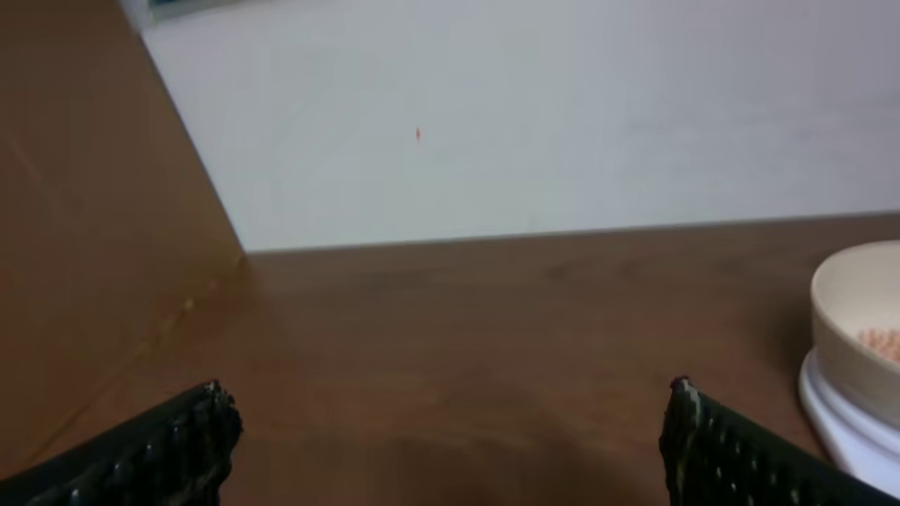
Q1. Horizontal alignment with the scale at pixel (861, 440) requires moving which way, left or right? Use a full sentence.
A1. To line up with the scale at pixel (861, 440), the gripper must shift right.

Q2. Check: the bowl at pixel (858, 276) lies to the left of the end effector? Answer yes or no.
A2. no

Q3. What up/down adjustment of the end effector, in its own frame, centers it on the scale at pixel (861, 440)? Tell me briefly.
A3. Go 7.0 inches down.

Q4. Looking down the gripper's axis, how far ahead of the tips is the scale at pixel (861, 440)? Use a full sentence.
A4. In the gripper's forward direction, the gap from the tips to the scale at pixel (861, 440) measures 5.9 inches.

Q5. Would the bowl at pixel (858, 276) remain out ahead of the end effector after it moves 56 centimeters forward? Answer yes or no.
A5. no

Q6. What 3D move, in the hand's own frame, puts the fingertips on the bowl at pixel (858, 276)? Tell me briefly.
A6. Shift 12.6 inches right, 4.0 inches down and 9.6 inches forward.

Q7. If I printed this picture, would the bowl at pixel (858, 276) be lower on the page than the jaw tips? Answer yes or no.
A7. No.

